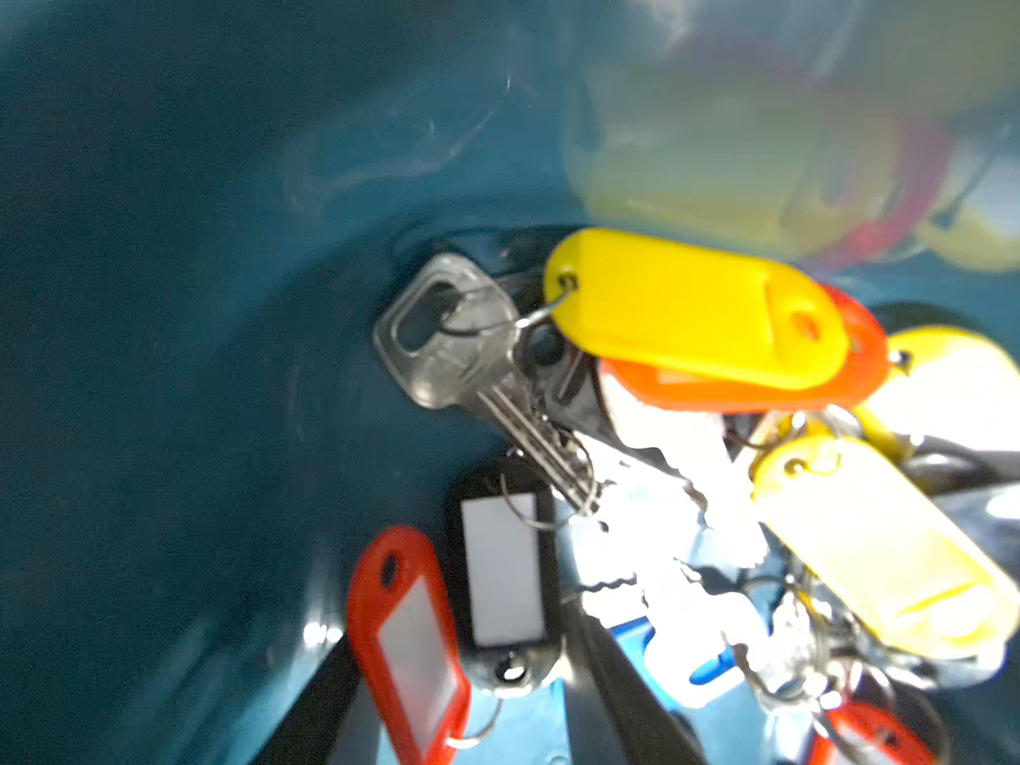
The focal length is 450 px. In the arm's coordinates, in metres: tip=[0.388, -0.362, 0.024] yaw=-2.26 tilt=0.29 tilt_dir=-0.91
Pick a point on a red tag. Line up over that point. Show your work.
Red tag: pixel (398, 606)
Spot straight below the gripper: (464, 644)
Offset right in the picture ≈ -0.012 m
Offset up in the picture ≈ 0.018 m
Picture right, in the arm's axes = (cos(yaw), sin(yaw)) = (cos(-2.26), sin(-2.26)) = (-0.636, -0.772)
Picture up, in the arm's axes = (-sin(yaw), cos(yaw)) = (0.772, -0.636)
Move = offset right × picture right + offset up × picture up = -0.012 × (-0.636, -0.772) + 0.018 × (0.772, -0.636) = (0.022, -0.002) m
Target = tip + move = (0.388, -0.362) + (0.022, -0.002) = (0.410, -0.364) m
Distance to move = √(0.022² + (-0.002)²) = 0.022 m
Lined up before the move (within 0.02 m)? 0.022 ≥ 0.02, so no
